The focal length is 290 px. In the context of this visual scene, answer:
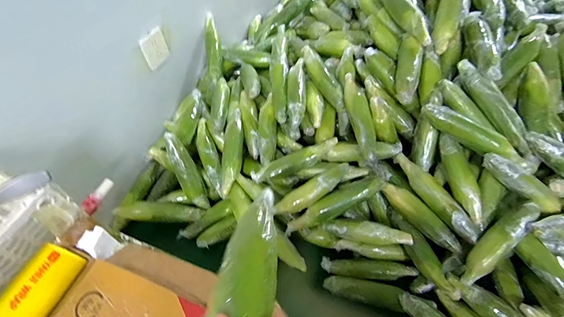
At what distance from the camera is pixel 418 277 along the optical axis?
73.3cm

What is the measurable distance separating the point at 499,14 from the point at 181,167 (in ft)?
3.113

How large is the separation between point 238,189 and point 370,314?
46.7cm

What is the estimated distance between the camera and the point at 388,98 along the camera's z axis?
80.0 cm

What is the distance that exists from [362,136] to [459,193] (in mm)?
256

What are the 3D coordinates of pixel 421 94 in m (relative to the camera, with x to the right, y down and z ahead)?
(0.375, -0.172, 0.788)

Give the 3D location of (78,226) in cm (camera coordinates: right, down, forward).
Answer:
(-35.1, 11.8, 50.6)

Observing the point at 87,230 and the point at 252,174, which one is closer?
the point at 87,230

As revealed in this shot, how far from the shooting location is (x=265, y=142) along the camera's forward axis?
2.690ft

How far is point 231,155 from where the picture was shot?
853mm

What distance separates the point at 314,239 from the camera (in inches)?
31.40

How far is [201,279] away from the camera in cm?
51.5

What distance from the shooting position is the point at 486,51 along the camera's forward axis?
2.327 ft

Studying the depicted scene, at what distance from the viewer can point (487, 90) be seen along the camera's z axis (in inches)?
27.72

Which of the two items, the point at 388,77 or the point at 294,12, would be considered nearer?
the point at 388,77

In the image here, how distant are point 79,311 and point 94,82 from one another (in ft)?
3.247

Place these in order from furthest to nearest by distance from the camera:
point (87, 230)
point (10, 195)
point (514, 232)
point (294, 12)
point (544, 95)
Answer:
1. point (294, 12)
2. point (544, 95)
3. point (514, 232)
4. point (87, 230)
5. point (10, 195)

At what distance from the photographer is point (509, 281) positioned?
2.296 feet

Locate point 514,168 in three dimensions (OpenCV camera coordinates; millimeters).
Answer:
(506, 21, 637)

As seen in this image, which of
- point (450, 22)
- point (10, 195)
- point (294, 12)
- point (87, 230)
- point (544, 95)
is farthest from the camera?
point (294, 12)

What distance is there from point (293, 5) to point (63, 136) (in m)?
0.964

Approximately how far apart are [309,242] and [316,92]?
0.424m

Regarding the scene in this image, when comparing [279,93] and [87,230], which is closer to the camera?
[87,230]
